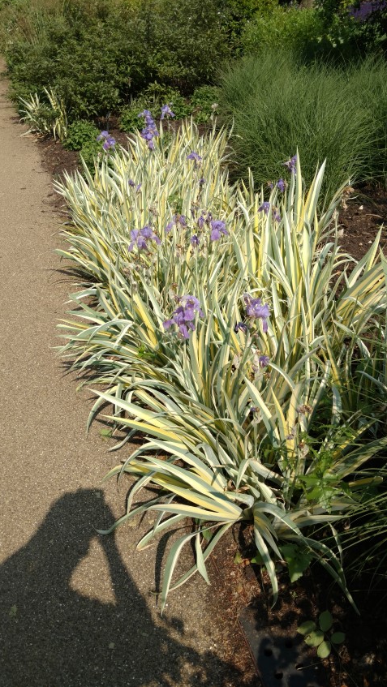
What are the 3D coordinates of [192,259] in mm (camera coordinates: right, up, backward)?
(-4, 444, -2955)

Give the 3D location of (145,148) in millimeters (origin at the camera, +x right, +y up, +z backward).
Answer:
(-387, 1572, -4496)

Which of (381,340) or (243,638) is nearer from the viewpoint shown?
(243,638)

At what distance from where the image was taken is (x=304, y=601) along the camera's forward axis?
1929mm

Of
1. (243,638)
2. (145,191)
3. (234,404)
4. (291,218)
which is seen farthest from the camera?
(145,191)

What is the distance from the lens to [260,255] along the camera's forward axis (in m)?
2.96

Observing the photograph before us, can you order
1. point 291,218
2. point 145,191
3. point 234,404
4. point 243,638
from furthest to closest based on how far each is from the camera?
1. point 145,191
2. point 291,218
3. point 234,404
4. point 243,638

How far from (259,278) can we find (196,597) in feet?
4.92

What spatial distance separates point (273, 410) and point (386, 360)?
0.48 m

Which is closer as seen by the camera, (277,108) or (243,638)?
(243,638)

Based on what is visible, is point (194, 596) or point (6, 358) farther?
point (6, 358)

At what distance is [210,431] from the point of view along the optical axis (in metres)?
2.33

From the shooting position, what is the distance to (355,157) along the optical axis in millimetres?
4165

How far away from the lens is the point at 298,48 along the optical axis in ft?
22.8

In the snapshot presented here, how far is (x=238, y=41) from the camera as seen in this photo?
7817 millimetres

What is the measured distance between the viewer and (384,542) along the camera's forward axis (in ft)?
5.90

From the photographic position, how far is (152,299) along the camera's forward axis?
2.69m

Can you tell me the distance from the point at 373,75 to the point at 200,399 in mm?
3956

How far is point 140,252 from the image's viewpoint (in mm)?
2752

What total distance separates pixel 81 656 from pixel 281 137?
12.0 ft

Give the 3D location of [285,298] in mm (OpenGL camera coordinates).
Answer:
(477, 234, -2869)

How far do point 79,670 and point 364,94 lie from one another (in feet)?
15.1

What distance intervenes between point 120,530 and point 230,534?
444mm
